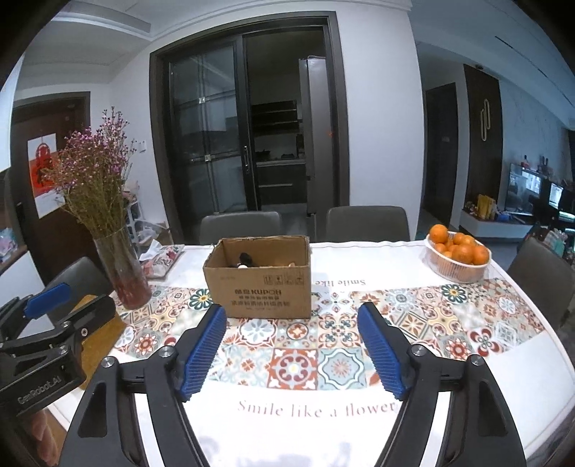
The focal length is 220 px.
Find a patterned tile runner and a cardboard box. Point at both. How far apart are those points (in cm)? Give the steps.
Patterned tile runner: pixel (308, 346), depth ≈ 43.0 cm
Cardboard box: pixel (272, 291), depth ≈ 46.3 cm
Gap across the image ≈ 13.6 cm
Depth gap = 46.3 - 43.0 = 3.3 cm
Distance = √(gap across the image² + depth gap²) = √(13.6² + 3.3²) = 14.0 cm
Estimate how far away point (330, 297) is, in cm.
56.5
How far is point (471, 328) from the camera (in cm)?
38.3
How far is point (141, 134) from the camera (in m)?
1.405
